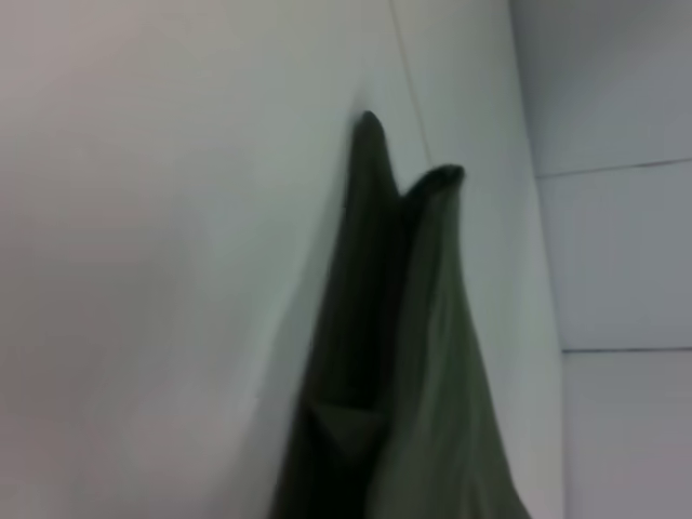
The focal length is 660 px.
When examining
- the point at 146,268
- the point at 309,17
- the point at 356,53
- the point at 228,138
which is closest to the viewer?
the point at 146,268

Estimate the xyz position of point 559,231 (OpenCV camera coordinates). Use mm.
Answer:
(364, -53, 1090)

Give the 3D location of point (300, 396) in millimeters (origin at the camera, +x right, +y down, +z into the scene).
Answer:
(-13, 44, 218)

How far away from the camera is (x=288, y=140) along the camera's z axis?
0.743 ft

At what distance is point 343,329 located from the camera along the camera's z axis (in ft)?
0.807

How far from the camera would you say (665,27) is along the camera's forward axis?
2.784 feet

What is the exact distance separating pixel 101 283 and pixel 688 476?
3.596ft

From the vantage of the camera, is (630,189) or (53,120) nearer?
(53,120)

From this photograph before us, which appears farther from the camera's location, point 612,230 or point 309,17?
point 612,230

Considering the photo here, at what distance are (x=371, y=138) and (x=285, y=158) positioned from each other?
0.079 meters

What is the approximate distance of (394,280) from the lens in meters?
0.288

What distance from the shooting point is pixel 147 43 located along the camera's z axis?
15.8 cm

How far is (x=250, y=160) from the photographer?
20.0cm

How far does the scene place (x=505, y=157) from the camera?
73.3 cm

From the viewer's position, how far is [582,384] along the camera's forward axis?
1196 millimetres

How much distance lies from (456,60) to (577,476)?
2.636ft

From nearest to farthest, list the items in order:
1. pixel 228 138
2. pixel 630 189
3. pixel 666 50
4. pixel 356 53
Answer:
pixel 228 138 < pixel 356 53 < pixel 666 50 < pixel 630 189

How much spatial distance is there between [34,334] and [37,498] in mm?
29

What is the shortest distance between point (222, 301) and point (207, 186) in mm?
31

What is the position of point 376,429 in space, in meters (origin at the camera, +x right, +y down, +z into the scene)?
(0.013, 0.056, 0.221)

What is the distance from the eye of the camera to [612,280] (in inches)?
44.37

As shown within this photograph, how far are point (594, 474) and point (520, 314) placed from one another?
1.549 feet

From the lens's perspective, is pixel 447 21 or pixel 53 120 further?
pixel 447 21
